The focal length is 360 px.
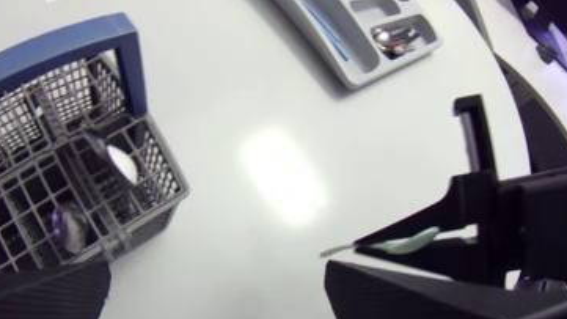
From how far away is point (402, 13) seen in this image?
21.67 inches

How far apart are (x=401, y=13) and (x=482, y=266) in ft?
1.59

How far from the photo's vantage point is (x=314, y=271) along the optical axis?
0.36m

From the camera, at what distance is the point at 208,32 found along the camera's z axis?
0.43m

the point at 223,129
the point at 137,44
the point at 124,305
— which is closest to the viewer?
the point at 137,44

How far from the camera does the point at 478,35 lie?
0.74 meters

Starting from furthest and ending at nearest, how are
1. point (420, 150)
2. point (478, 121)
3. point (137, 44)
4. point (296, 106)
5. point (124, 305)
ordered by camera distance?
point (420, 150) > point (296, 106) > point (124, 305) > point (478, 121) > point (137, 44)

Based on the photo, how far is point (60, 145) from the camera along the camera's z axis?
0.20 metres

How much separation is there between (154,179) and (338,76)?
1.084 ft

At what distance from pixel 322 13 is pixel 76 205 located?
45.1 cm

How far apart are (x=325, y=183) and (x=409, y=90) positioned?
0.24m

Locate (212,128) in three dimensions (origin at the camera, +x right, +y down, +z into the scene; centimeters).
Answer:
(-7.6, -3.4, 37.9)

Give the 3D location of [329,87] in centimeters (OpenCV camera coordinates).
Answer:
(6.2, -9.6, 46.6)

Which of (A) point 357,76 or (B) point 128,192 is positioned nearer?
(B) point 128,192

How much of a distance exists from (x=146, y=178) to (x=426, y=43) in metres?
0.57

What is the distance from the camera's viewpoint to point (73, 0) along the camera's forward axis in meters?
0.38

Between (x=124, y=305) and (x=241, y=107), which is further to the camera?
(x=241, y=107)

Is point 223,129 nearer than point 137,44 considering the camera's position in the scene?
No

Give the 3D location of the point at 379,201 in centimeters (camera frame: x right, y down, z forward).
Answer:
(12.0, 5.1, 42.8)

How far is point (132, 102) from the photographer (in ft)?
0.67

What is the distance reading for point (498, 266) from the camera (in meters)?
0.18

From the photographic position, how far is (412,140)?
491 millimetres

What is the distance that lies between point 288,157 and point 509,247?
0.27m
